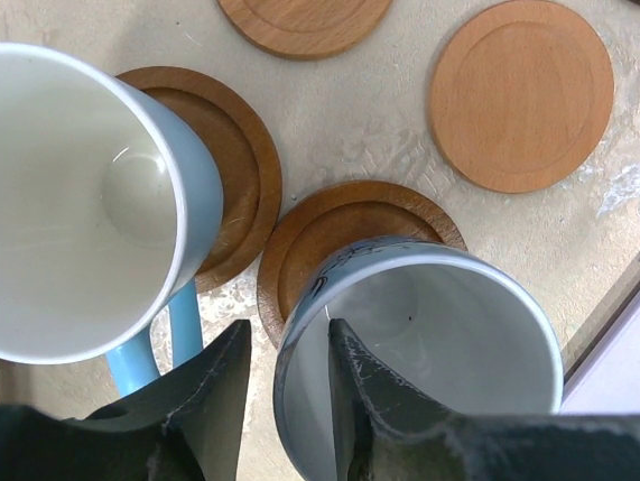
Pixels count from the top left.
Query: How far is pixel (554, 223) from me, looking through this camera? Tell me briefly.
Result: Depth: 22.9 centimeters.
Query: What's the depth of pixel (547, 350) in this frame? Tell me briefly.
Result: Around 12.0 centimeters.
Query: Determine whether pixel (454, 52) is located at a distance greater than 10 centimeters from the camera. True or false?
Result: True.
